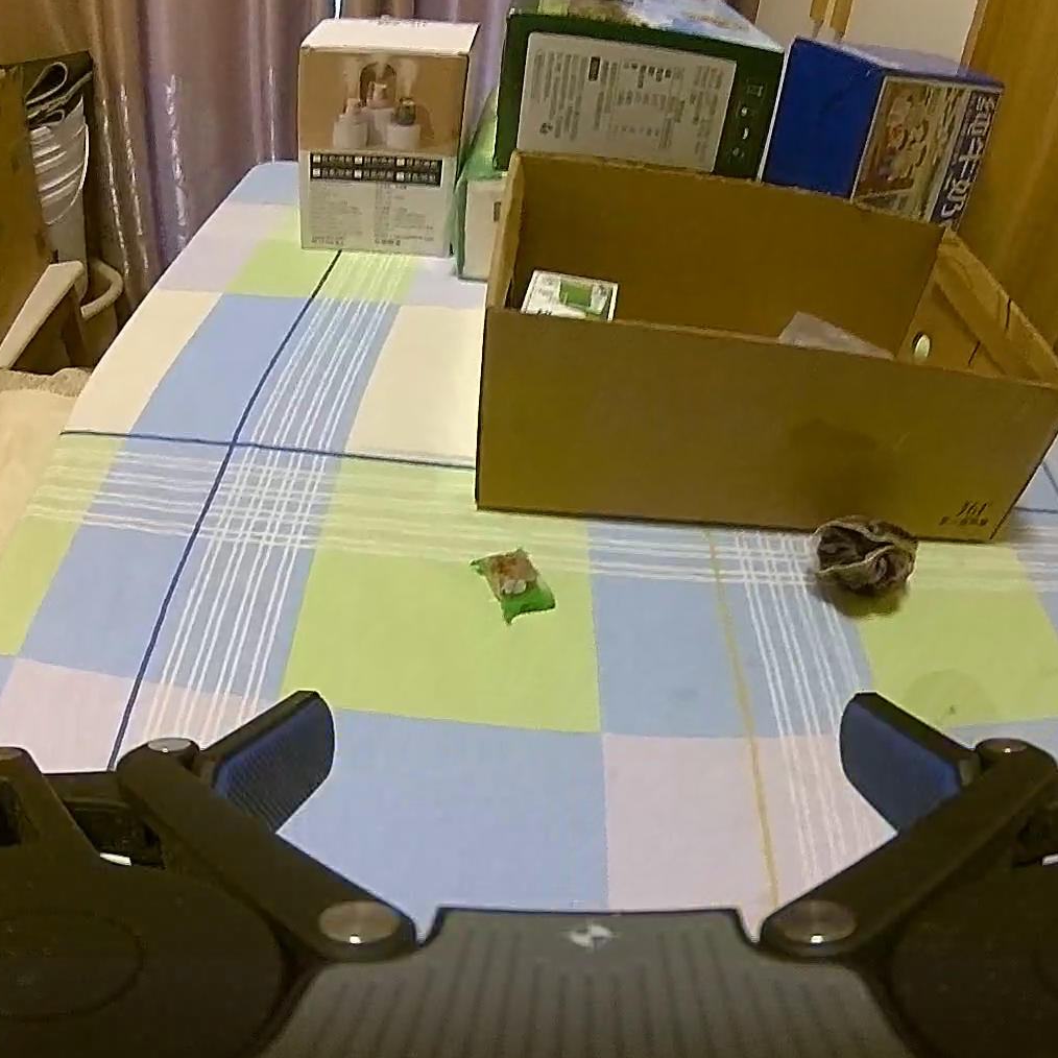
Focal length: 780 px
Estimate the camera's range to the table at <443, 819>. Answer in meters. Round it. The table at <443, 819> lies at roughly 0.30 m from the camera.
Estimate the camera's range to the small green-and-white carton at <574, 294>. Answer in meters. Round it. The small green-and-white carton at <574, 294> lies at roughly 0.47 m from the camera.
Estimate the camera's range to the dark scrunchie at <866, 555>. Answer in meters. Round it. The dark scrunchie at <866, 555> lies at roughly 0.40 m from the camera.
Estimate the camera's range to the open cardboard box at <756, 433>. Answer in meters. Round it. The open cardboard box at <756, 433> lies at roughly 0.40 m from the camera.
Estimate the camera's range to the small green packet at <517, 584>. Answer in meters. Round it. The small green packet at <517, 584> lies at roughly 0.38 m from the camera.
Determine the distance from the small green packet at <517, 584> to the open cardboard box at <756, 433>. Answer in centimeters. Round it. Between the small green packet at <517, 584> and the open cardboard box at <756, 433>, the distance is 15 cm.
